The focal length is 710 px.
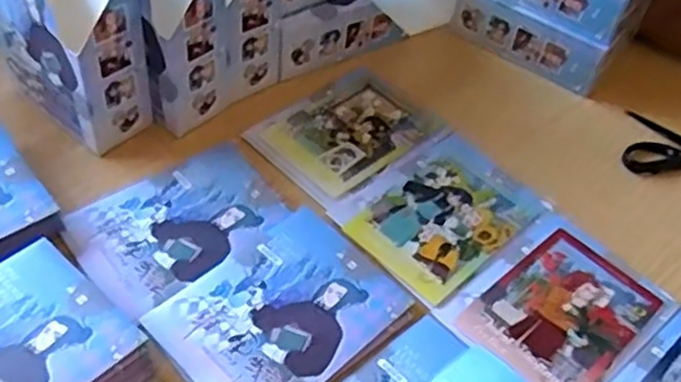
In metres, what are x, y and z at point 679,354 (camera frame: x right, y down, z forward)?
(0.222, 0.108, 0.468)

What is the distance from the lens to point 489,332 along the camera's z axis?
18.43 inches

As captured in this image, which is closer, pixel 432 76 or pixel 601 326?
pixel 601 326

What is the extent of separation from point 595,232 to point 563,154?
8.4cm

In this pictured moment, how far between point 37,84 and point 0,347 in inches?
9.03

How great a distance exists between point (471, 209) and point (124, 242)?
0.835 ft

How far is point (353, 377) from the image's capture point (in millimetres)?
438

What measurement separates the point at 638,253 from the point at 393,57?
27.6 centimetres

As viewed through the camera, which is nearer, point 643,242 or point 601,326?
point 601,326

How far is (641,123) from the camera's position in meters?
0.626

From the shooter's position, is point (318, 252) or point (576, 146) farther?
point (576, 146)

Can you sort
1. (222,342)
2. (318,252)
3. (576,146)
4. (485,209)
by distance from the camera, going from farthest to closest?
(576,146)
(485,209)
(318,252)
(222,342)

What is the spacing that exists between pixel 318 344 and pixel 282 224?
100 millimetres

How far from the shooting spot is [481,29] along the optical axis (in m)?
0.672

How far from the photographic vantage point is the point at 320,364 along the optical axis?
0.439 metres

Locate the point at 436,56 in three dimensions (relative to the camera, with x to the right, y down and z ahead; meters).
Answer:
(0.090, -0.127, 0.669)

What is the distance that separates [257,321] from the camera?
45.2 cm

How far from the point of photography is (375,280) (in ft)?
1.586

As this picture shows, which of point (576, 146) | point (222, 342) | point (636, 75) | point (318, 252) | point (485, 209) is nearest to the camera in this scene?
point (222, 342)

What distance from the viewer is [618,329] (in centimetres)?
47.7

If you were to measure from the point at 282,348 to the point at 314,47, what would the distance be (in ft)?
0.941

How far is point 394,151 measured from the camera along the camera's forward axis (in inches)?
22.68

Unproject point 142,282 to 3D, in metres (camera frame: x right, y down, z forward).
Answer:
(-0.132, 0.061, 0.474)
